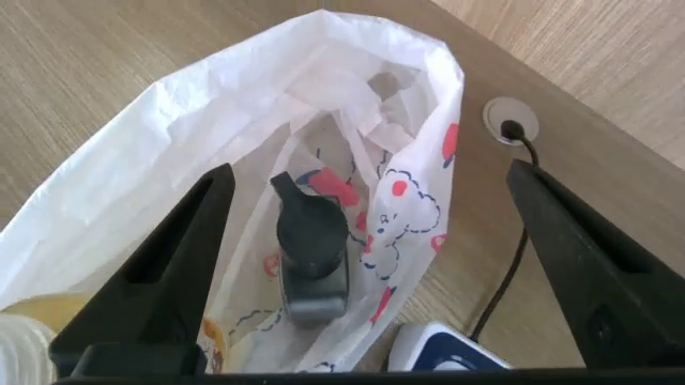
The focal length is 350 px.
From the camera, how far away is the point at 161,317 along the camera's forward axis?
7.3cm

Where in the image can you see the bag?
(193, 139)

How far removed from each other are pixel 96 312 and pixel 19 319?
2.64 inches

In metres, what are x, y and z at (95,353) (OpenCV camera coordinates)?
(-0.042, 0.028, 0.060)

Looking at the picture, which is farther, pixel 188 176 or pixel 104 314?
pixel 188 176

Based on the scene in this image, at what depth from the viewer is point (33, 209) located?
18.5 centimetres

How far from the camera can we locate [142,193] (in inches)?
8.80

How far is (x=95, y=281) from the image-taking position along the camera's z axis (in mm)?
211

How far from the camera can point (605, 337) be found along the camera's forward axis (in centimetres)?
7.6

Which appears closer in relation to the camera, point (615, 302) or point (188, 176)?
point (615, 302)

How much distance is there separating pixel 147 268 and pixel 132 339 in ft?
0.069

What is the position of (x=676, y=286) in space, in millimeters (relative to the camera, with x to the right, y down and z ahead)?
(68, 19, 70)

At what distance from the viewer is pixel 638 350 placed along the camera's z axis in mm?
67

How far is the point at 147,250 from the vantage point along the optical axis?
83mm

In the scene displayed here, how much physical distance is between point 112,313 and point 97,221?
17.5 centimetres

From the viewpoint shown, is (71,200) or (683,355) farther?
(71,200)

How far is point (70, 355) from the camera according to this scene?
6.2 cm

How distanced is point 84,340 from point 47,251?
17.8cm
